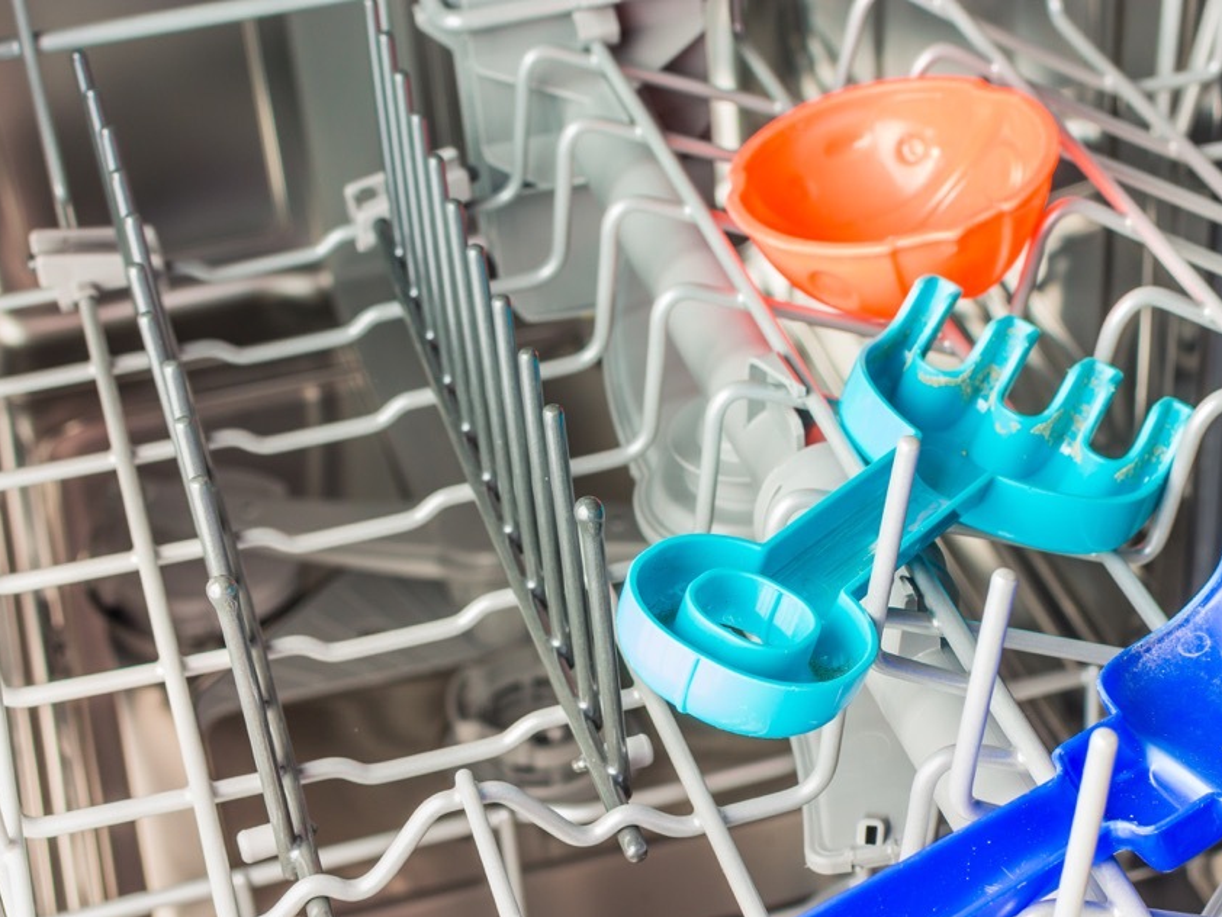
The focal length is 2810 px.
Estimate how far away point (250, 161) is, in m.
1.008
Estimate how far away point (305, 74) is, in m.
0.984
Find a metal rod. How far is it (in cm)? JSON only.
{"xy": [569, 560], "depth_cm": 64.4}
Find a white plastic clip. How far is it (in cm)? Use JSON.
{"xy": [83, 261], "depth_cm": 84.7}
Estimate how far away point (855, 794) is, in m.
0.711
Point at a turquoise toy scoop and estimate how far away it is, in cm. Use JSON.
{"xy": [816, 569], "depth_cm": 62.1}
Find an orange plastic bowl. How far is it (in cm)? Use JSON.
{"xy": [897, 189], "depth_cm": 76.6}
